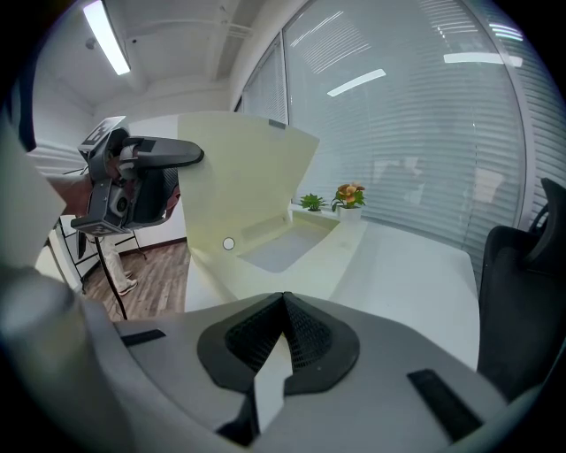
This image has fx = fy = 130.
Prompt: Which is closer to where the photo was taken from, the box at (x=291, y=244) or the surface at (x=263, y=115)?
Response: the box at (x=291, y=244)

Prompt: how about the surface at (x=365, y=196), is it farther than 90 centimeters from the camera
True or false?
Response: false

